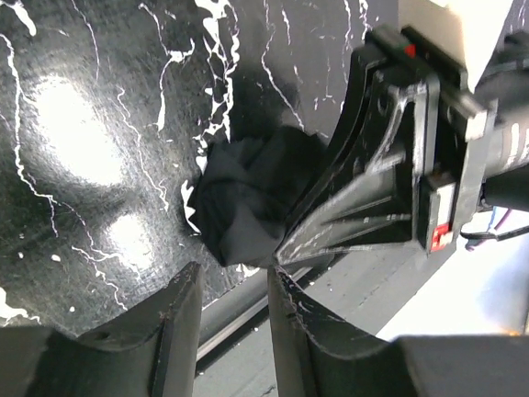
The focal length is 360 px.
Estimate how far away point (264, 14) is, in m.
0.211
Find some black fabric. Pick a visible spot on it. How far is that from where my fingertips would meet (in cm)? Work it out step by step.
Where the fingertips would meet: at (236, 270), depth: about 14.9 cm
Black fabric: at (254, 179), depth: about 22.1 cm
Forward = object depth - fingertip depth = 22.1 - 14.9 = 7.2 cm
Right of the fingertips: about 1.0 cm
Down from the fingertips: about -4.7 cm
Total distance = sqrt(forward^2 + right^2 + down^2) = sqrt(7.2^2 + 1.0^2 + (-4.7)^2) = 8.7 cm
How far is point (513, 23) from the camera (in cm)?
39.8
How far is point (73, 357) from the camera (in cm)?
5.8
